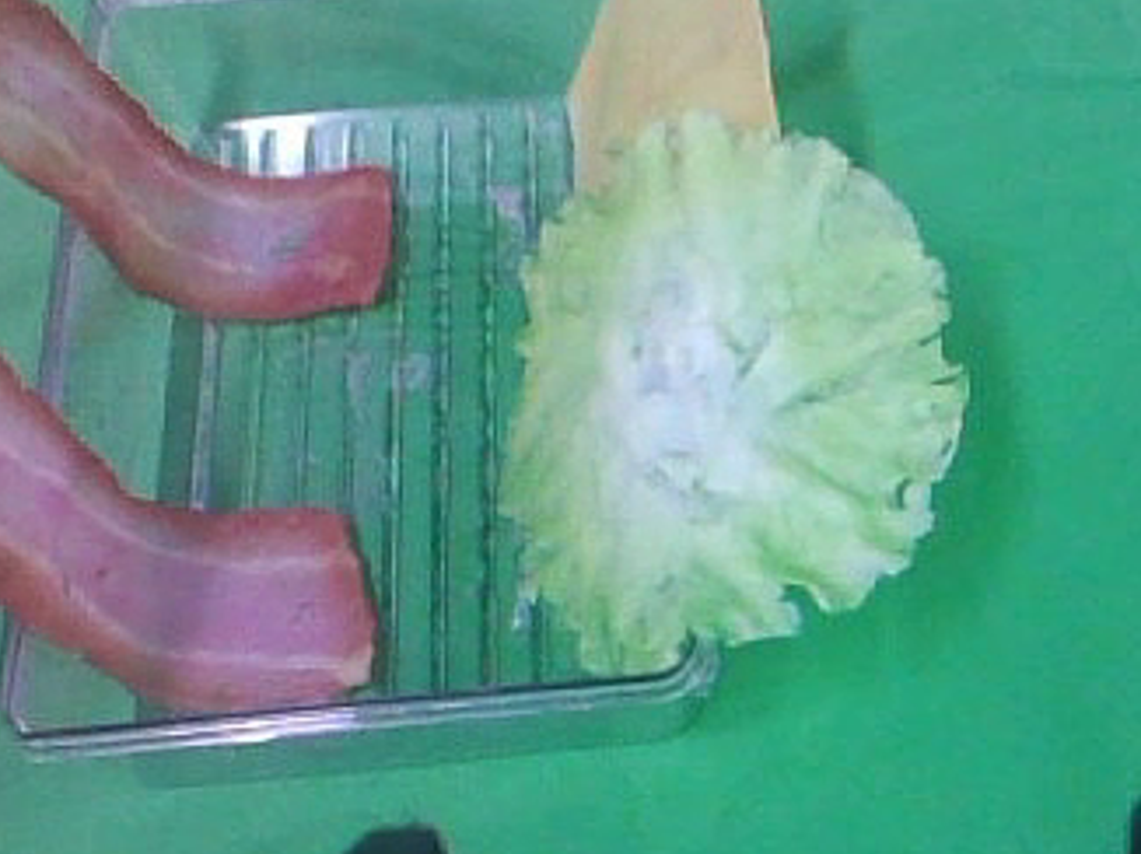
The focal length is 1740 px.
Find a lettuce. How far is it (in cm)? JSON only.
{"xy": [743, 393], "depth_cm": 33.5}
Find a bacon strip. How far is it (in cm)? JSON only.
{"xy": [222, 243], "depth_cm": 41.2}
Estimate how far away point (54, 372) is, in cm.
37.8
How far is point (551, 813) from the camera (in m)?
0.359
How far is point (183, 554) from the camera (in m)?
0.376
